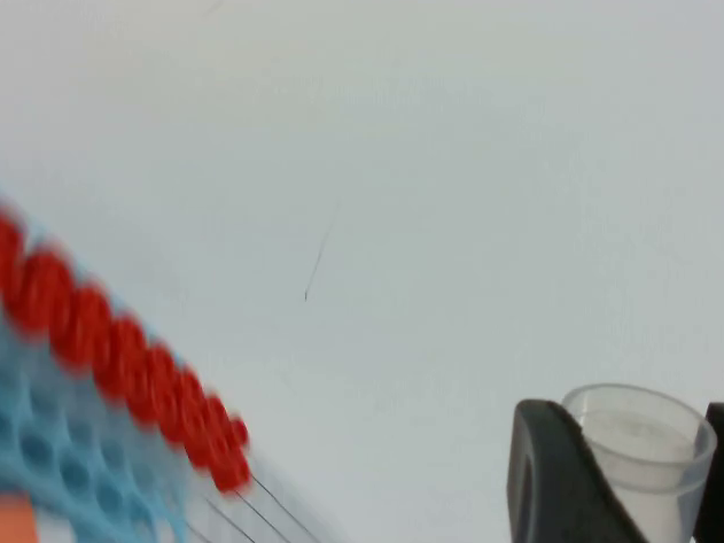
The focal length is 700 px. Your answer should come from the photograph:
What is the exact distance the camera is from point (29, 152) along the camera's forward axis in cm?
49.9

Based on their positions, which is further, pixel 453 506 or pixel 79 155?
pixel 453 506

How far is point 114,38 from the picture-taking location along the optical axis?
18.20 inches

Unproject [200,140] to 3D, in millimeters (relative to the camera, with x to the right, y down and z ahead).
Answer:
(-121, -98, 526)

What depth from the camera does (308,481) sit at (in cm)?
85.2

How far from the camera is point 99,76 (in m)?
0.48

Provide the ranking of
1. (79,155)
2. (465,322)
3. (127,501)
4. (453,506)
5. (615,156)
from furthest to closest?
1. (453,506)
2. (465,322)
3. (615,156)
4. (79,155)
5. (127,501)

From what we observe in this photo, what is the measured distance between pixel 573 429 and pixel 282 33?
439mm

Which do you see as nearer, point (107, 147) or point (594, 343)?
point (107, 147)

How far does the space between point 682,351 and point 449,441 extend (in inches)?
11.93

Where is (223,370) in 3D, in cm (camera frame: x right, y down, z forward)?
(-13.8, 9.8, 69.6)

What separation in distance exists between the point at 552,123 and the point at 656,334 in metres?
0.35

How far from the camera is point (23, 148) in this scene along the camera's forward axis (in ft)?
1.63

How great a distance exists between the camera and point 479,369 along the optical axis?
0.78 meters

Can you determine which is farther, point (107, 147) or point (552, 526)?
point (107, 147)

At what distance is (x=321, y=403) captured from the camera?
0.76m

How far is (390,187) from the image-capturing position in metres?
0.60

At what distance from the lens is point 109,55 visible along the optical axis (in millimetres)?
469

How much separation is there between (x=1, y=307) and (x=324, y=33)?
0.939ft

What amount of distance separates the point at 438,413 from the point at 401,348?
132 millimetres

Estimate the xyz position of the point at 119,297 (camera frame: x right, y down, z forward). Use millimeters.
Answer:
(-208, 23, 604)

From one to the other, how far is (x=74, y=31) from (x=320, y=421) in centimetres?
48.1

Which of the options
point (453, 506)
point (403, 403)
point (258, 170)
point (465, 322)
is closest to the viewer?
point (258, 170)
